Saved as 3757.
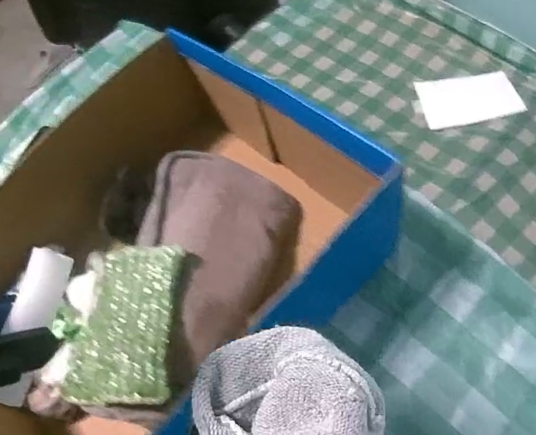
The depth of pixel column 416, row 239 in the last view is 13.6 in.
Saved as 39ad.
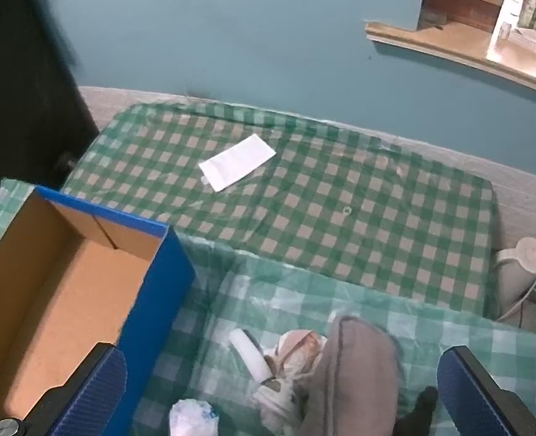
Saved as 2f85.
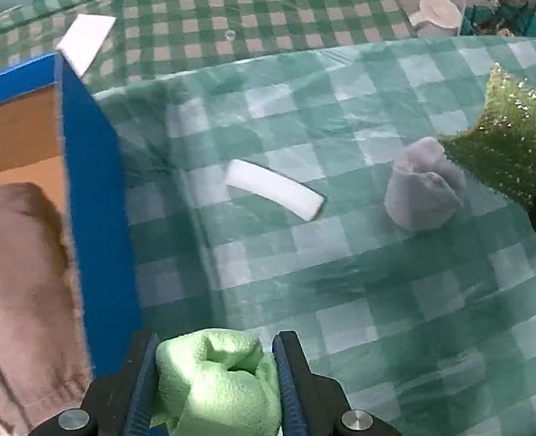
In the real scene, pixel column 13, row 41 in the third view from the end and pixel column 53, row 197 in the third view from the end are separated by 84.3 in, point to point.
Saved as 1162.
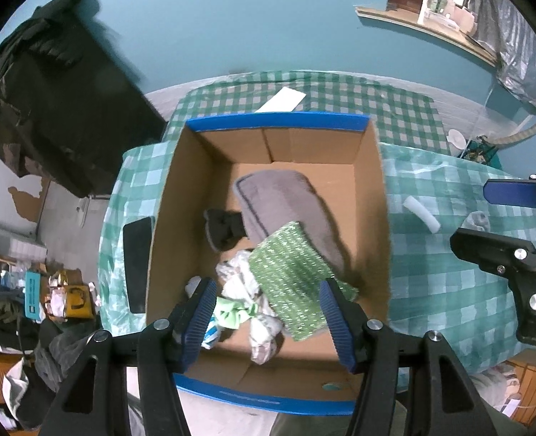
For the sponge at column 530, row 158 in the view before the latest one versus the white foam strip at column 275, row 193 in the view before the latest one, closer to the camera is the sponge.
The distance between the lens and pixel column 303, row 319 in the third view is 10.5 in.
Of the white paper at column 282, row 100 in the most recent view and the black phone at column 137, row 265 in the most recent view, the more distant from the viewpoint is the white paper.
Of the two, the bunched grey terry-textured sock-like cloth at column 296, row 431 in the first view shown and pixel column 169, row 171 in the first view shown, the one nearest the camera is the bunched grey terry-textured sock-like cloth at column 296, row 431 in the first view shown.
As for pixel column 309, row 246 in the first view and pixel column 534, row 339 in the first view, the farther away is pixel column 309, row 246 in the first view.
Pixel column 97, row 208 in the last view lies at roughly 49.8 in from the camera.
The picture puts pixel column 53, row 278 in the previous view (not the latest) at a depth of 9.1 in.
